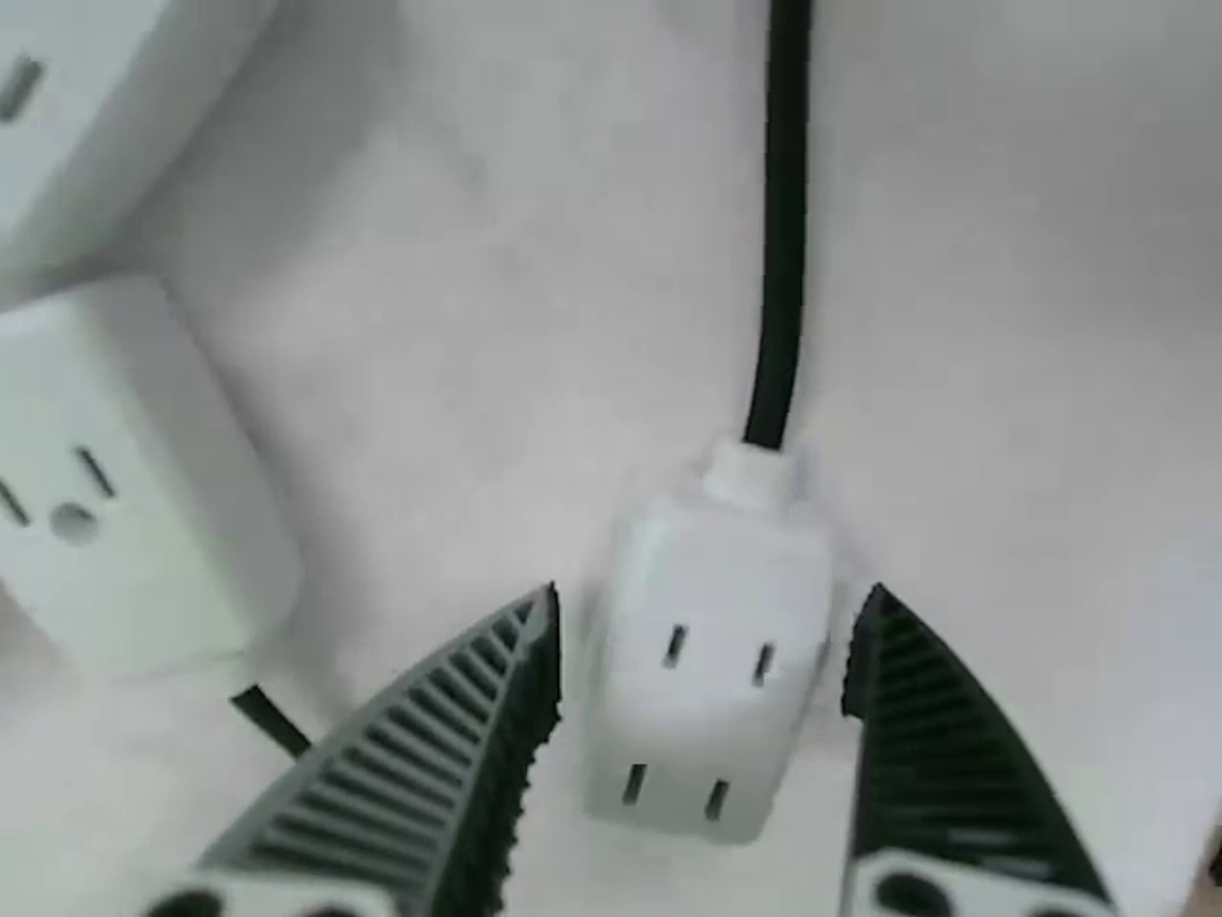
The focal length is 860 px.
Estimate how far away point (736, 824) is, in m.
0.132
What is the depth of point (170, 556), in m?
0.120
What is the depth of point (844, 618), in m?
0.142
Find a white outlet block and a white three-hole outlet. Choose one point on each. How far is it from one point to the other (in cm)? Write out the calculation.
White outlet block: at (705, 677), depth: about 12.4 cm
White three-hole outlet: at (96, 505), depth: about 11.6 cm
Difference across the image: about 8.6 cm
Depth difference = 12.4 - 11.6 = 0.8 cm
Straight-line distance = sqrt(difference across the image^2 + depth difference^2) = sqrt(8.6^2 + 0.8^2) = 8.6 cm
